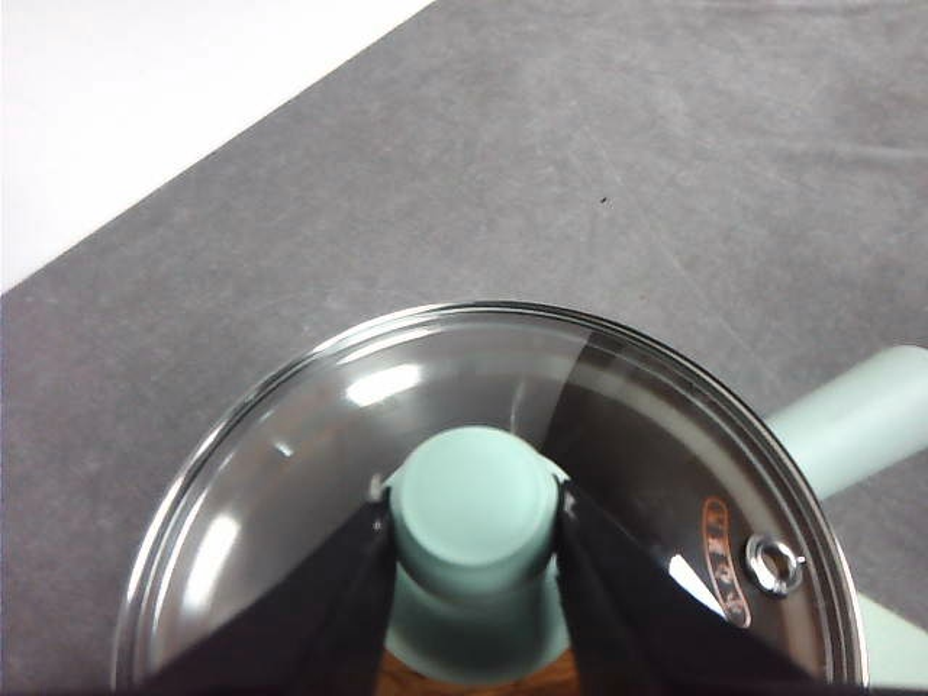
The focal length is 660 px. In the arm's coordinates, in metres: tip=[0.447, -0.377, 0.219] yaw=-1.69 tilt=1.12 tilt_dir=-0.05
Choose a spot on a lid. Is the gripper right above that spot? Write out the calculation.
Lid: pixel (289, 479)
Going straight down, the gripper lands at: (480, 507)
Gap right in the picture ≈ -0.057 m
Gap up in the picture ≈ 0.034 m
Picture right, in the arm's axes = (cos(yaw), sin(yaw)) = (cos(-1.69), sin(-1.69)) = (-0.119, -0.993)
Picture up, in the arm's axes = (-sin(yaw), cos(yaw)) = (0.993, -0.119)
Move = gap right × picture right + gap up × picture up = -0.057 × (-0.119, -0.993) + 0.034 × (0.993, -0.119) = (0.041, 0.053) m
Target = tip + move = (0.447, -0.377) + (0.041, 0.053) = (0.488, -0.324) m
Distance to move = √(0.041² + 0.053²) = 0.067 m
Lined up (within 0.02 m)? 0.067 ≥ 0.02, so no
